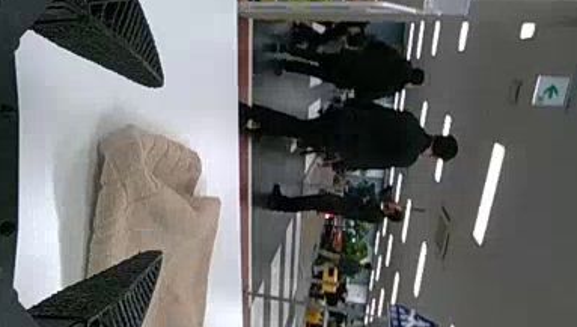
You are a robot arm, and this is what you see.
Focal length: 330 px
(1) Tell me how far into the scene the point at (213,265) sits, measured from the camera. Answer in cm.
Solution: 56.3cm.
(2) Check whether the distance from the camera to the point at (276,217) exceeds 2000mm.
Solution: Yes.
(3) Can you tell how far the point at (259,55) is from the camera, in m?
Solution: It's roughly 3.322m from the lens.
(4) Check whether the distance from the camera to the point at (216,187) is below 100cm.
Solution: Yes.
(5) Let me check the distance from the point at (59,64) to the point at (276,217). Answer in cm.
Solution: That's roughly 454.8cm.
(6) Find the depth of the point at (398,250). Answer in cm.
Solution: Approximately 777.3cm.
